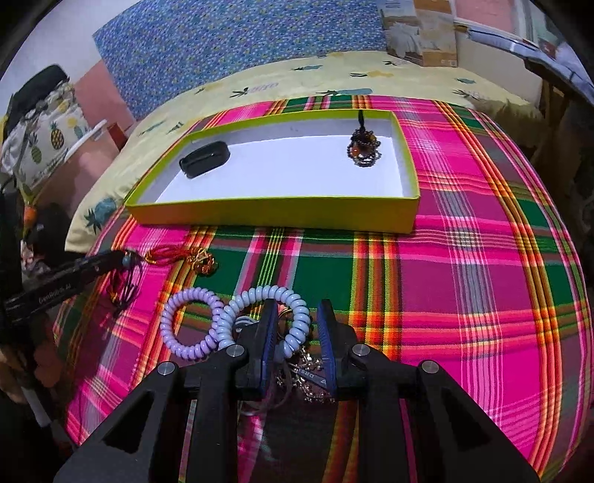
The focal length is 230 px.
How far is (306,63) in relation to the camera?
37.02 inches

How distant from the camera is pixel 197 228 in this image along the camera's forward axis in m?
0.19

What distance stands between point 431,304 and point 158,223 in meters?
0.25

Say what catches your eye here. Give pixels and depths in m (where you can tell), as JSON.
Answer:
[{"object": "coil hair ties", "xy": [189, 323]}, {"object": "tray", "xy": [282, 211], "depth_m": 0.154}]

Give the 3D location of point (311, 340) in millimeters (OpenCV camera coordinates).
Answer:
(9, 51, 120)

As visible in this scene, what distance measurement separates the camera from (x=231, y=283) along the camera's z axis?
0.15 m

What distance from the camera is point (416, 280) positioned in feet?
0.42

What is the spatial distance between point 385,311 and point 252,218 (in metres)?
0.11

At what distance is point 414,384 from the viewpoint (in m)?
0.06

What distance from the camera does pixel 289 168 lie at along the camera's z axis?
21.5 centimetres

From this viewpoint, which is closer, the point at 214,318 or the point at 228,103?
the point at 214,318

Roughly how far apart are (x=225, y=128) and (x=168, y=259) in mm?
191

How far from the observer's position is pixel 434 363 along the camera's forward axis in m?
0.06

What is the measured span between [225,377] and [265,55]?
59.43 inches

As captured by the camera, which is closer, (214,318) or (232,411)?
(232,411)

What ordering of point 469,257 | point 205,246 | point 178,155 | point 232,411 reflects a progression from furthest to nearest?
point 178,155, point 205,246, point 469,257, point 232,411

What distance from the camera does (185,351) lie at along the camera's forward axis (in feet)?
0.40

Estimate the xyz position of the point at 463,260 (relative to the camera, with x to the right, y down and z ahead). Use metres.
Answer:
(0.115, 0.008, 0.126)
